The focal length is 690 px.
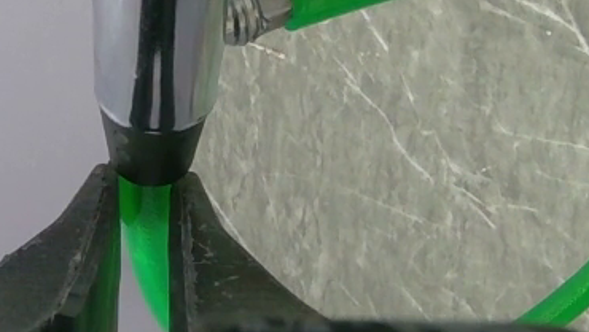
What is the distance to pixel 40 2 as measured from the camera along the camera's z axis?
2.248 ft

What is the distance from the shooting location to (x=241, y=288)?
0.279ft

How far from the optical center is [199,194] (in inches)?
4.90

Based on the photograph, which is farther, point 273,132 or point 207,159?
point 207,159

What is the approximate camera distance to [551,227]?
467 millimetres

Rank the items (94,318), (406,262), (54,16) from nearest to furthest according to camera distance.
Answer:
(94,318), (406,262), (54,16)

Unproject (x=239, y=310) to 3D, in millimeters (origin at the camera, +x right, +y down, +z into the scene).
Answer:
(-6, 16, 78)

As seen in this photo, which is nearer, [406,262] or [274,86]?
[406,262]

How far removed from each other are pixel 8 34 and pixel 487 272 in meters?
0.505

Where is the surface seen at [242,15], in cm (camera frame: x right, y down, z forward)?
(-0.9, -2.6, 11.5)

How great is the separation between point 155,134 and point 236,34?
2.2cm

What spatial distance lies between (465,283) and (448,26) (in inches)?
7.22

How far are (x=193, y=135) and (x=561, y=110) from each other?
0.371 metres

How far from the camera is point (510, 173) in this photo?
48.1 centimetres

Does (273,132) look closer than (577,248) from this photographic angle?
No

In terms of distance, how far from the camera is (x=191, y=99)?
11.4cm

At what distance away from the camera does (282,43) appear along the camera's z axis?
2.056ft

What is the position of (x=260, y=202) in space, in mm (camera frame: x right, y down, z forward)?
(-36, 35, 687)

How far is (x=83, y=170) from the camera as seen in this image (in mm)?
793

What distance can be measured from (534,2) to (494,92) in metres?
0.064

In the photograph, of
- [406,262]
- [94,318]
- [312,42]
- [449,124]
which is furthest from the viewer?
[312,42]

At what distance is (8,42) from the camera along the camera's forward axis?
67.9cm

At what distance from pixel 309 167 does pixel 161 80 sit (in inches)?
20.48
